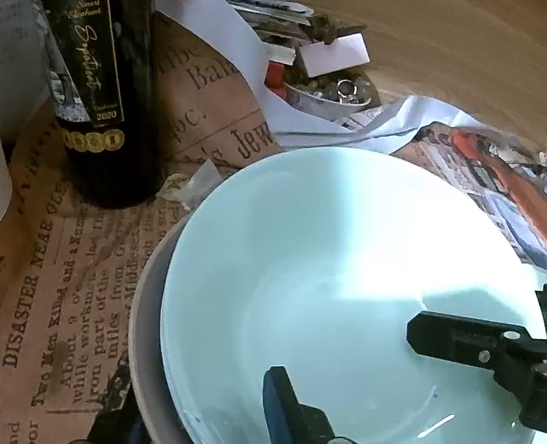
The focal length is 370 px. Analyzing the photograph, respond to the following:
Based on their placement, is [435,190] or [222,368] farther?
[435,190]

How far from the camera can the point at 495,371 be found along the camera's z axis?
108 millimetres

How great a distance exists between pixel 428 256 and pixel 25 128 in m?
0.273

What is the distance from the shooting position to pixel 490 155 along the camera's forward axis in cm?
51.3

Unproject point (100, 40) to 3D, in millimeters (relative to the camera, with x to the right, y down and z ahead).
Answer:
(-85, -101, 161)

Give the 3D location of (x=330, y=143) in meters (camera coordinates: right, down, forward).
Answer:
(0.054, -0.075, 0.338)

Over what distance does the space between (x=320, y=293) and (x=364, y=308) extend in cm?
2.3

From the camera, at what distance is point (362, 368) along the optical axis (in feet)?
0.487

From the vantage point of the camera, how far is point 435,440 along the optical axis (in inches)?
4.89

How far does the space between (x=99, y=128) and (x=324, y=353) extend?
0.175m

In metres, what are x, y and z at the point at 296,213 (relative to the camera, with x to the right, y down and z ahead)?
(0.010, -0.004, 0.158)

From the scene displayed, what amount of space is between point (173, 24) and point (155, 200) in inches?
5.04

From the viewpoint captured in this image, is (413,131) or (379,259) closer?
(379,259)

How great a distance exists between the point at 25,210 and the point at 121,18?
134 millimetres

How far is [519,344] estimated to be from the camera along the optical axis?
10.2 cm

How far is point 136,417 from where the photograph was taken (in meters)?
0.081

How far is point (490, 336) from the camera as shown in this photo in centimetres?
11.6

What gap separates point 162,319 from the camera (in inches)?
3.77

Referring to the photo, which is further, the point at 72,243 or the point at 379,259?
the point at 72,243

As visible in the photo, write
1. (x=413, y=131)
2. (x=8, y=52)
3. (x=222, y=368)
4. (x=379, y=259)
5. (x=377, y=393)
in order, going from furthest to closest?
(x=413, y=131) > (x=8, y=52) > (x=379, y=259) > (x=377, y=393) > (x=222, y=368)

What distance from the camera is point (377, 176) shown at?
6.27 inches

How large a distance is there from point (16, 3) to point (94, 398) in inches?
10.30

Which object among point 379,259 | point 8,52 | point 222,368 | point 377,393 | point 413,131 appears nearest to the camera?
point 222,368
